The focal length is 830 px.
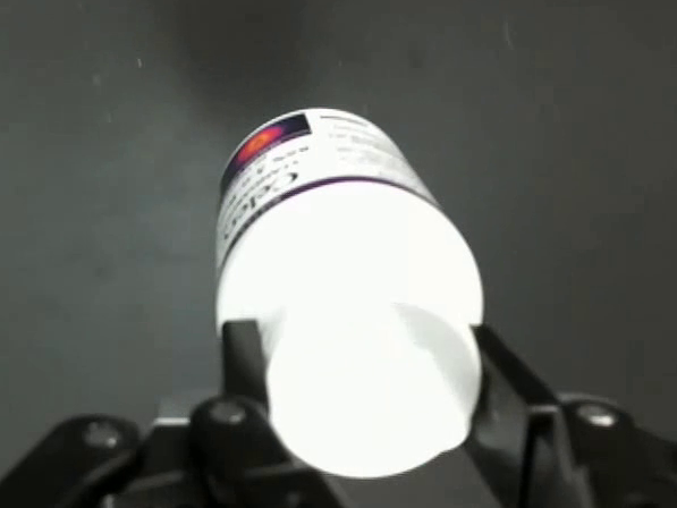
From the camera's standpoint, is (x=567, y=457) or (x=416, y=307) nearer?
(x=567, y=457)

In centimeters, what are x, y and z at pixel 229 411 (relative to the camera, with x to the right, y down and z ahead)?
(-1.6, 2.4, 12.3)

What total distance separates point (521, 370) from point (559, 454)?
0.028 m

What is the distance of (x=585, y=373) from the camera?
1.397 feet

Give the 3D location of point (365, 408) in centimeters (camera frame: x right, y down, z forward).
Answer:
(0.5, 2.9, 15.7)

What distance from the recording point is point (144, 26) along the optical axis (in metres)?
0.321

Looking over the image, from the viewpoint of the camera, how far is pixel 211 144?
13.51 inches

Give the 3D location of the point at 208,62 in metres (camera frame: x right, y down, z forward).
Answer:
(-0.053, -0.077, 0.332)

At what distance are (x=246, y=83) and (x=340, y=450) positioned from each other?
0.703 ft

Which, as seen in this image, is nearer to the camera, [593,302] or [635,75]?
[635,75]

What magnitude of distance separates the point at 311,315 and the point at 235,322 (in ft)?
0.050

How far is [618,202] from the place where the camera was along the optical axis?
39.9cm

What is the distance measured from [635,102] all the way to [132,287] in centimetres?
23.2

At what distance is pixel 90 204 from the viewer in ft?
1.111

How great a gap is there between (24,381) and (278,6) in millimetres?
196

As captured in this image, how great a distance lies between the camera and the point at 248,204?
0.187 meters

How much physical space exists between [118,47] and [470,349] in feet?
0.719

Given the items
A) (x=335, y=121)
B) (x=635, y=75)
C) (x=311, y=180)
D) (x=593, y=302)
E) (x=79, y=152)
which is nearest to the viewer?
(x=311, y=180)

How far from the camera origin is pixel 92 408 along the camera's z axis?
0.371 meters

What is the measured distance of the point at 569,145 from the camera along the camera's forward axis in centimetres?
38.3

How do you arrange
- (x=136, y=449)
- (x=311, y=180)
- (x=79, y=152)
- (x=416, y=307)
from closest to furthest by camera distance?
(x=136, y=449)
(x=416, y=307)
(x=311, y=180)
(x=79, y=152)

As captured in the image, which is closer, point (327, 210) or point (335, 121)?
point (327, 210)

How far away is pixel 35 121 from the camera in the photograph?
0.322 m
